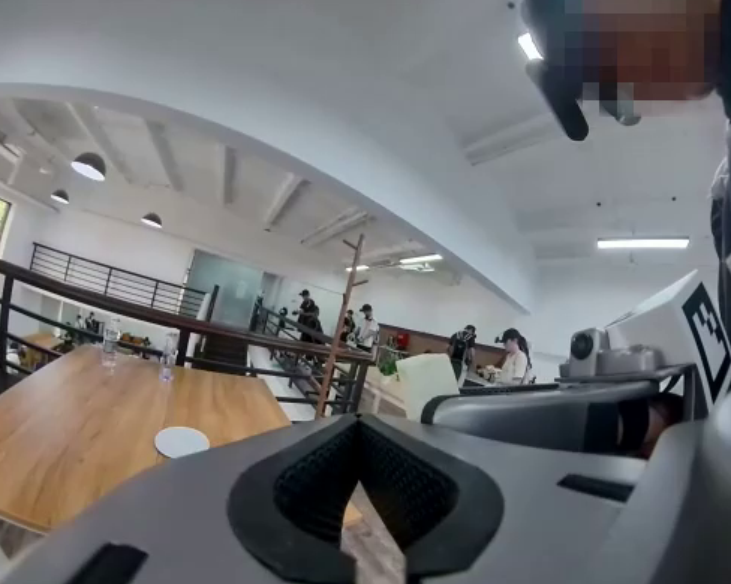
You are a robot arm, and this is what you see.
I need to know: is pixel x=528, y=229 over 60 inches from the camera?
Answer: yes
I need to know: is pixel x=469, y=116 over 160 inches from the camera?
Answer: no
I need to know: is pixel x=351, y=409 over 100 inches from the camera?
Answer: no
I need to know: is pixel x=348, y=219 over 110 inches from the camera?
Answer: yes
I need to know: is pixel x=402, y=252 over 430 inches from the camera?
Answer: no
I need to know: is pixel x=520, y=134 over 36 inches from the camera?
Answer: yes
